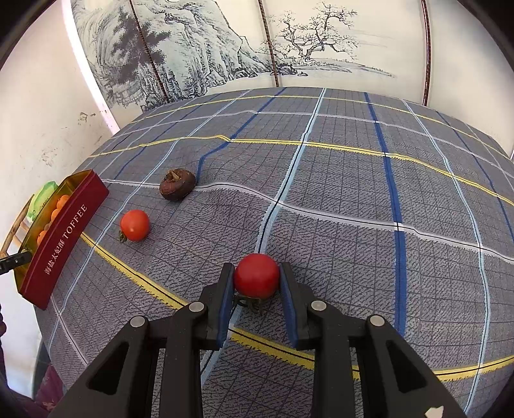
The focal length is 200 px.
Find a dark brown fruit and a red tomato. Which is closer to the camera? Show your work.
Dark brown fruit: at (177, 184), depth ≈ 18.8 cm
Red tomato: at (256, 276), depth ≈ 10.5 cm
Comparison: 10.5 < 18.8
Closer: red tomato
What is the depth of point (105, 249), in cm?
17.9
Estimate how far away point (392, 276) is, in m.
0.107
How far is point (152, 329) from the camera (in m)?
0.066
